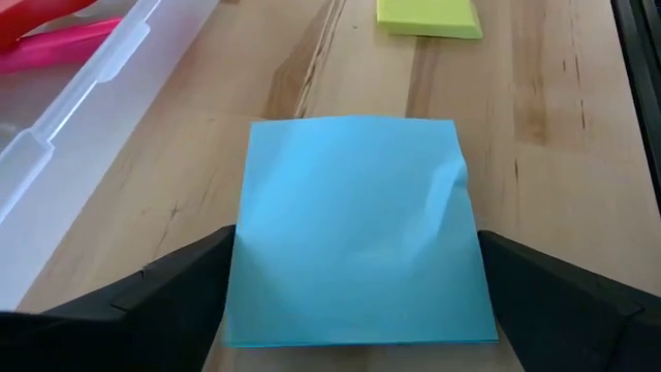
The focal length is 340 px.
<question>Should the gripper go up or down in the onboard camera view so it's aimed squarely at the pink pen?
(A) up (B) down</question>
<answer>(A)</answer>
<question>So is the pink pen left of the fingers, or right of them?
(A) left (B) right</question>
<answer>(A)</answer>
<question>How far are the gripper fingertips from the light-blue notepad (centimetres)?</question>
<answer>1.9 cm</answer>
